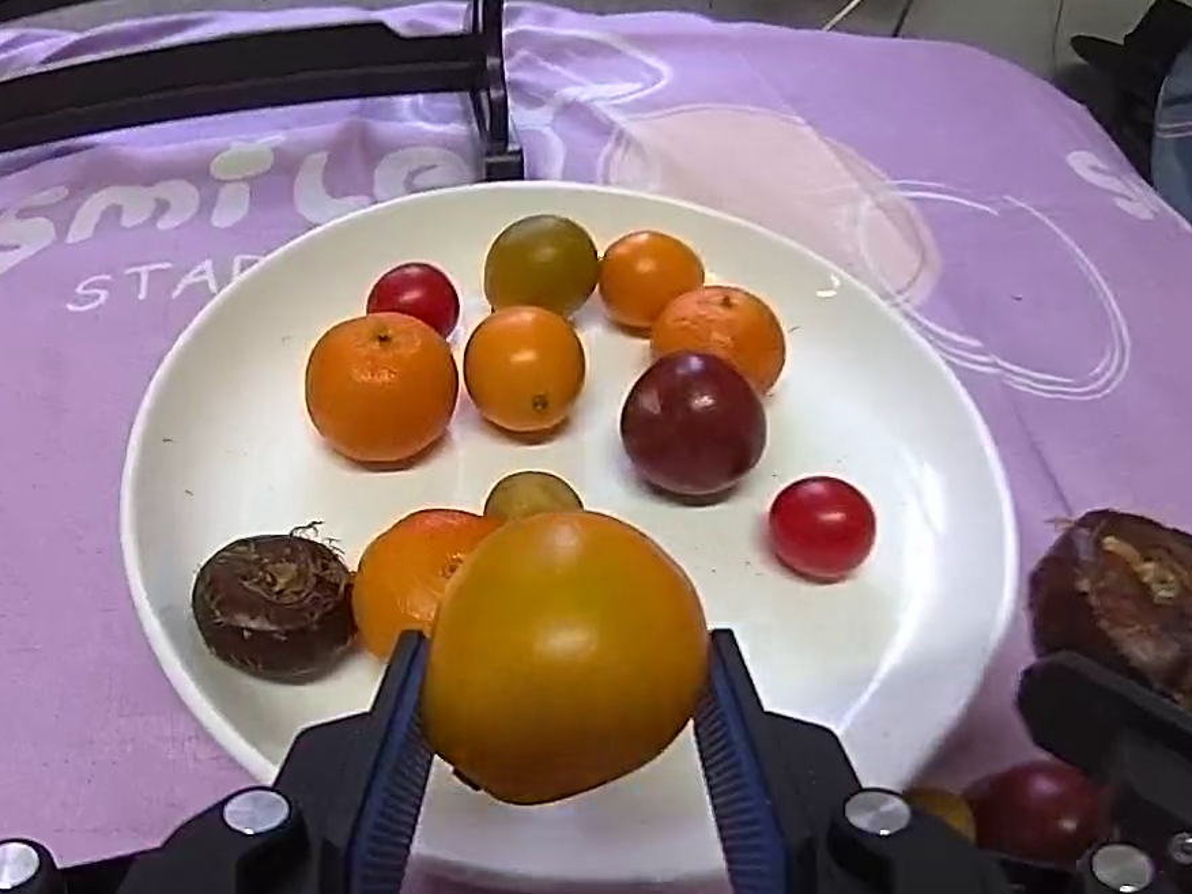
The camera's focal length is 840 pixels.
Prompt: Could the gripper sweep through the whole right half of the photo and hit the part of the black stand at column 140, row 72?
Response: no

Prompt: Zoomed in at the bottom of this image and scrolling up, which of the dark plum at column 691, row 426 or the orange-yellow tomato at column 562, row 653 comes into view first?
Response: the orange-yellow tomato

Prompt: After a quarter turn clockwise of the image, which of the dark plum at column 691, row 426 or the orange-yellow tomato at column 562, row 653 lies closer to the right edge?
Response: the dark plum

